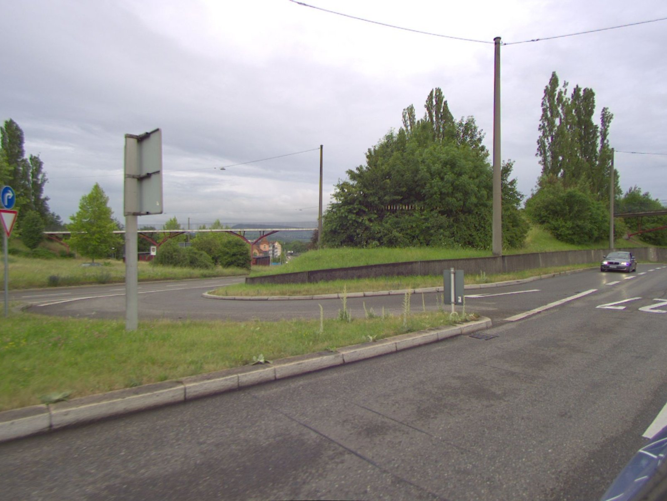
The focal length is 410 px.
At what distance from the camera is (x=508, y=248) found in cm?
2631

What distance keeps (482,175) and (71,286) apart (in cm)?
2859

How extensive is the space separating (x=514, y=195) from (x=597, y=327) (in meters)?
23.4

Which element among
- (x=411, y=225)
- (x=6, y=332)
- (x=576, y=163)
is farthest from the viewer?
(x=576, y=163)

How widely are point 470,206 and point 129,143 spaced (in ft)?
73.1

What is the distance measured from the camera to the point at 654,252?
55.9 metres

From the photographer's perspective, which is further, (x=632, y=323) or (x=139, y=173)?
(x=632, y=323)

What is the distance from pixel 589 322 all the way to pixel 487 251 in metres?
15.5

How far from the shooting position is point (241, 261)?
197ft

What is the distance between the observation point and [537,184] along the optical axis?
47.2 metres

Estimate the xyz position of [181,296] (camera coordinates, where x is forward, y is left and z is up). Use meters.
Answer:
(21.63, 8.01, -2.32)

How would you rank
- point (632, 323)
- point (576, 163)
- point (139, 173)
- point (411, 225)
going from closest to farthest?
point (139, 173)
point (632, 323)
point (411, 225)
point (576, 163)

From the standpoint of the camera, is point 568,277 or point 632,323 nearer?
point 632,323

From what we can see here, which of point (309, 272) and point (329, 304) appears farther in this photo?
point (309, 272)

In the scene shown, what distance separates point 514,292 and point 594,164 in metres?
66.7

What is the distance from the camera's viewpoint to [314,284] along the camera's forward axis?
17653 millimetres

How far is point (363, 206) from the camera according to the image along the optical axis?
90.4 ft

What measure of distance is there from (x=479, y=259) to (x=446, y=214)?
661 centimetres

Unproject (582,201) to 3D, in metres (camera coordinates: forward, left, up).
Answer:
(38.67, -22.73, 4.30)

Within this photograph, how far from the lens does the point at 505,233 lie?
1054 inches

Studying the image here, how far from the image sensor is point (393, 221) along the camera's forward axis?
26.5 meters

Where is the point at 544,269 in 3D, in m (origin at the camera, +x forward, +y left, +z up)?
(23.83, -11.91, -1.04)

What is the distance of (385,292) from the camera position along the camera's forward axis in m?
16.2
